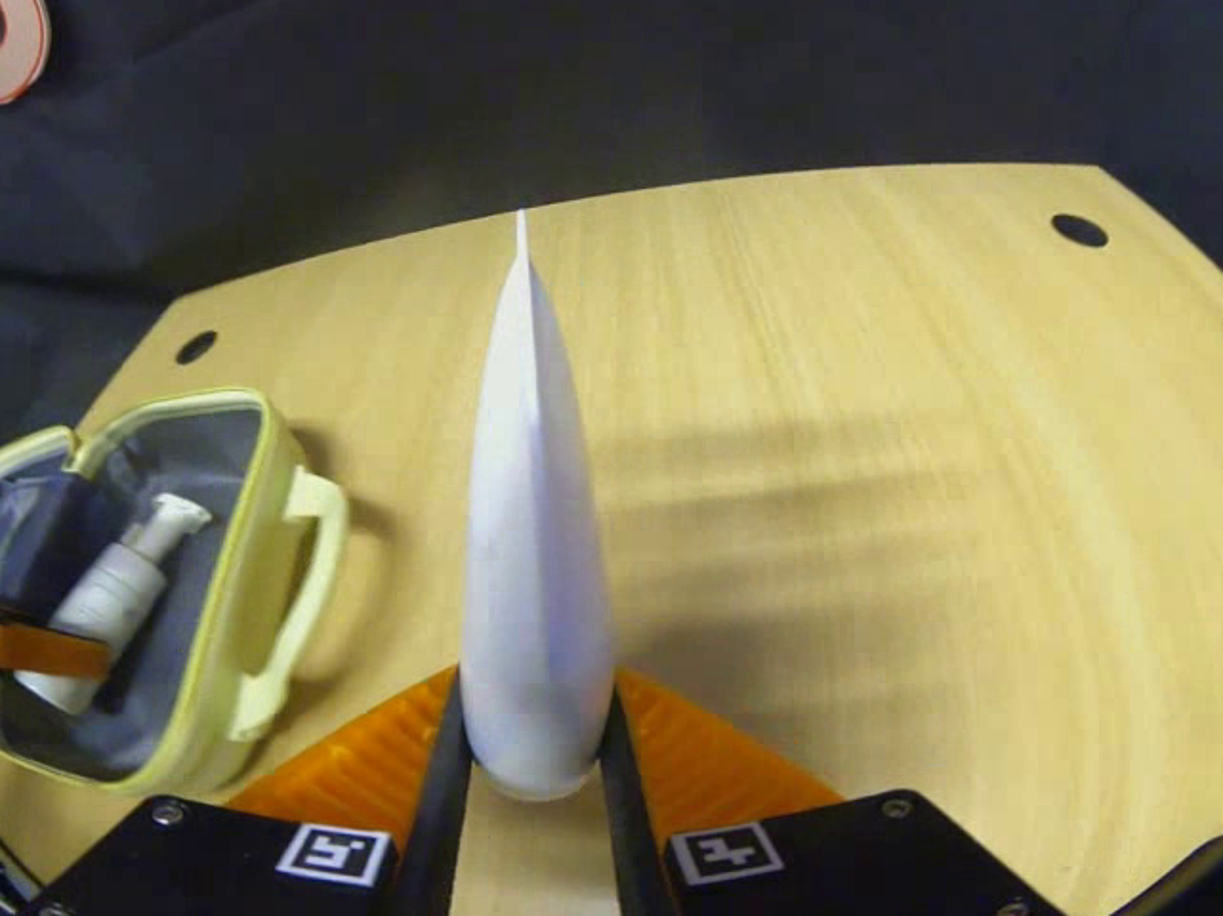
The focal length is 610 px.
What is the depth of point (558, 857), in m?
0.190
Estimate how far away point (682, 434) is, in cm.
33.0
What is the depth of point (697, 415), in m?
0.336
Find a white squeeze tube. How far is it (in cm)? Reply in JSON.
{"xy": [540, 609], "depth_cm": 10.7}
